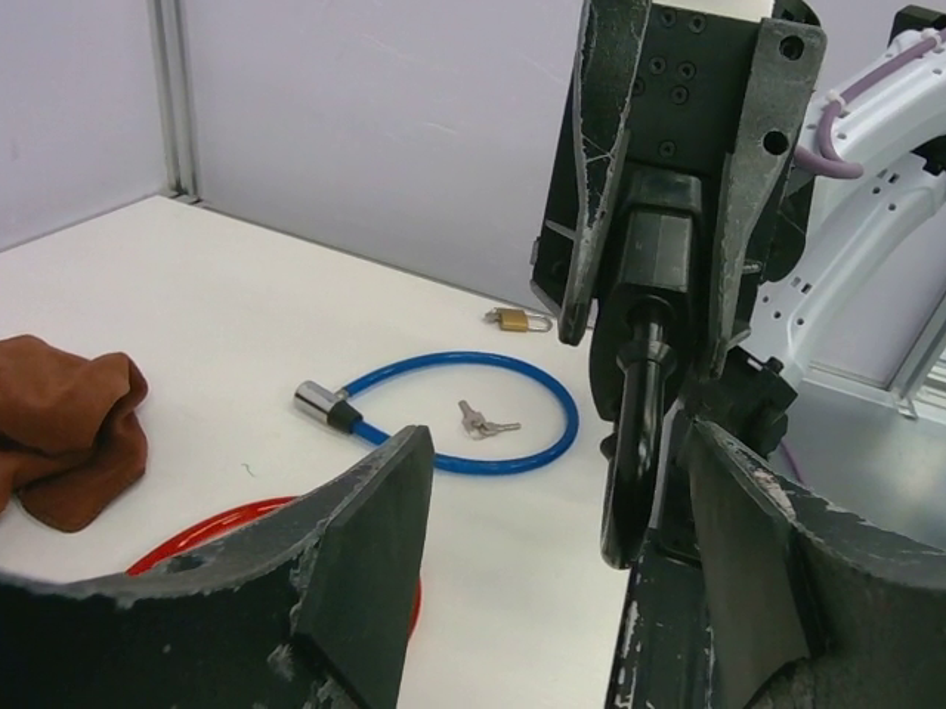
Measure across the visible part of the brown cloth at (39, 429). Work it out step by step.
Physical span ≈ 12.6 cm
Edge pixels: (39, 340), (39, 520)
Span in the image = 520 - 340 = 180 px
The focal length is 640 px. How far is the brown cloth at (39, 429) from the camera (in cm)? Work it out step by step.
Depth = focal length × physical span / span in the image = 640 × 12.6 / 180 = 44.8 cm
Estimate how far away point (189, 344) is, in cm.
60.2
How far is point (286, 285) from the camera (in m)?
0.722
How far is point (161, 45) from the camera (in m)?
0.792
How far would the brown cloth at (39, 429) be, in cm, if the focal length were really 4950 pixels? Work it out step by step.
Depth = focal length × physical span / span in the image = 4950 × 12.6 / 180 = 346.5 cm
